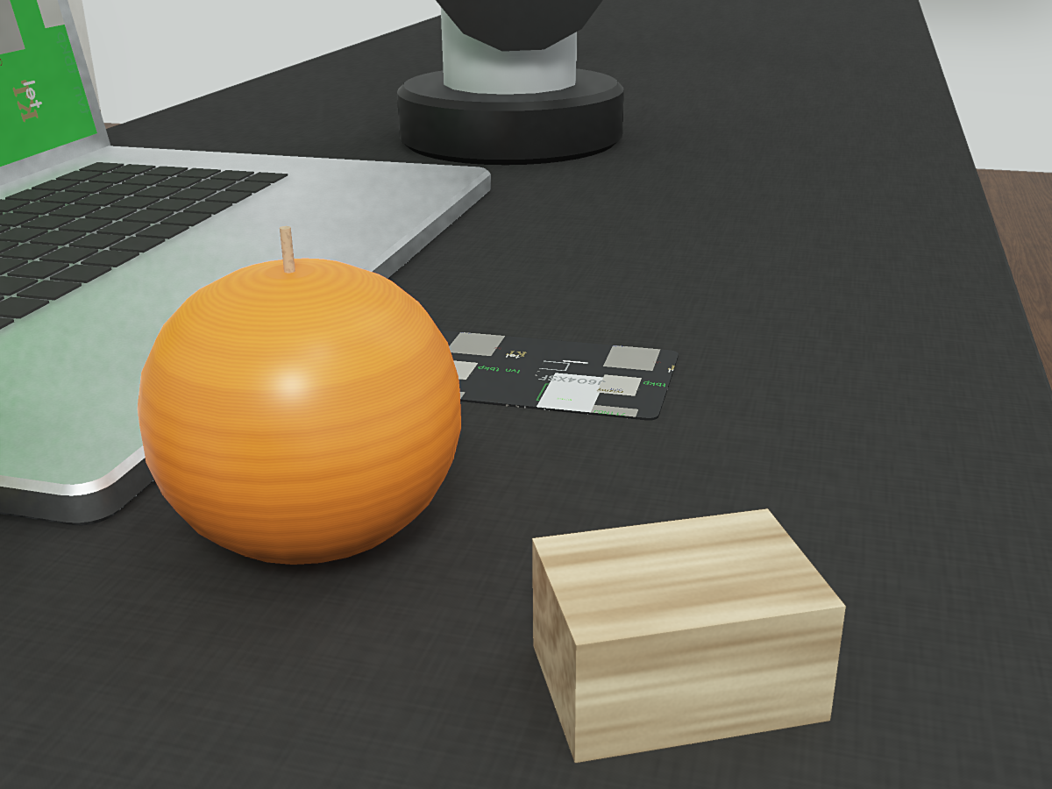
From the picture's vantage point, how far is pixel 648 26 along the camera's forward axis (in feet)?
3.88

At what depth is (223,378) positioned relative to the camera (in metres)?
0.23

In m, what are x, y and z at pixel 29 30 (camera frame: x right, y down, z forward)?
(-0.256, -0.188, 0.575)

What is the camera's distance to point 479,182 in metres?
0.56

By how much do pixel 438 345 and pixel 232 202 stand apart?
0.30m

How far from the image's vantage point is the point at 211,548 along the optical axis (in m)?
0.28

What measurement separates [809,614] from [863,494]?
9.9 cm

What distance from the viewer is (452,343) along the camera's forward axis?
392 mm

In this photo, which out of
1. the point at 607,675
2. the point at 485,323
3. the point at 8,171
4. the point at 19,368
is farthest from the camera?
the point at 8,171

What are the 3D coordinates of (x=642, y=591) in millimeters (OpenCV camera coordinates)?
(22, 37, 211)

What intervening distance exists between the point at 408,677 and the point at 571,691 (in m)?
0.04

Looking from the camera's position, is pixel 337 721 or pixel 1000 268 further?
pixel 1000 268

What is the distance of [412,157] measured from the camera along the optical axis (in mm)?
652

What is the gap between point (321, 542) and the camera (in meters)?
0.24

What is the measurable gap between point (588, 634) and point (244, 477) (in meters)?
0.08

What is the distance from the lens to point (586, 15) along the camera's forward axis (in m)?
0.61

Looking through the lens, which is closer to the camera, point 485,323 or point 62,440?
point 62,440
